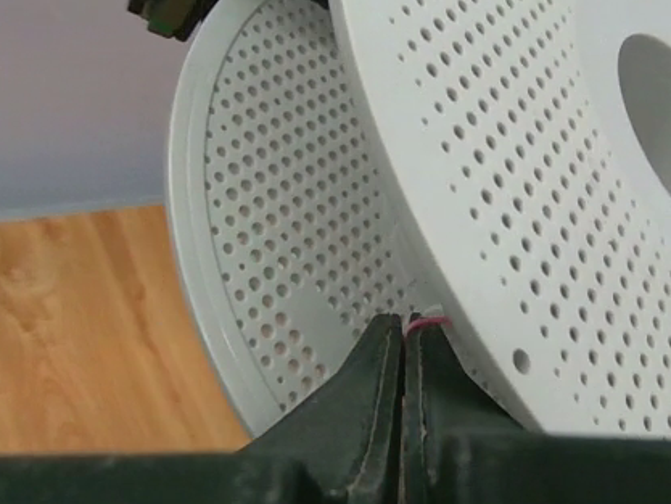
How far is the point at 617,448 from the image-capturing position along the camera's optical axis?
33 millimetres

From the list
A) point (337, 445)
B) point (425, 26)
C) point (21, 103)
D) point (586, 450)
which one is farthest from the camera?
point (21, 103)

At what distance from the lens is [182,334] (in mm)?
620

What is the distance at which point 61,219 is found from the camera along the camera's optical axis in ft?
2.212

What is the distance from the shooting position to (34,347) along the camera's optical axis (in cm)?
57.1

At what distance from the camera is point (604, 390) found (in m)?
0.097

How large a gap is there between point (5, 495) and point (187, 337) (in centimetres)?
59.9

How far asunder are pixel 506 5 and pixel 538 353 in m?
0.065

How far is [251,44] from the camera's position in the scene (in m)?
0.169

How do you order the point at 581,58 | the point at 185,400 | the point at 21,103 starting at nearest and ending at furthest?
1. the point at 581,58
2. the point at 185,400
3. the point at 21,103

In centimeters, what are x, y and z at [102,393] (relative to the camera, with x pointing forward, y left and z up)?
(55.7, 18.0, -11.1)

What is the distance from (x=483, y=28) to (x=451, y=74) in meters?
0.017

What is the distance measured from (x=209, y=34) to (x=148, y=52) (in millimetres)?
531

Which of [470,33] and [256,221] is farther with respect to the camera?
[256,221]

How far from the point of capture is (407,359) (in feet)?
0.381

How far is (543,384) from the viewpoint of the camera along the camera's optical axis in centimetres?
9.1

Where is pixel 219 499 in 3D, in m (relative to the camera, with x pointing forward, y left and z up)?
(0.034, 0.005, -0.012)

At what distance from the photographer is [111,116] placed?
69.2 centimetres

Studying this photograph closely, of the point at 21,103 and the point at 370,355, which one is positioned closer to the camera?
the point at 370,355

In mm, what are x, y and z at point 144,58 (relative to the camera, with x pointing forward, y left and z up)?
(661, 176, 180)

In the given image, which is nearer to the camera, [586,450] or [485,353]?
[586,450]

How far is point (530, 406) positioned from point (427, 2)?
6.3cm

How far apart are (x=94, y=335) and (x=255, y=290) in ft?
1.603
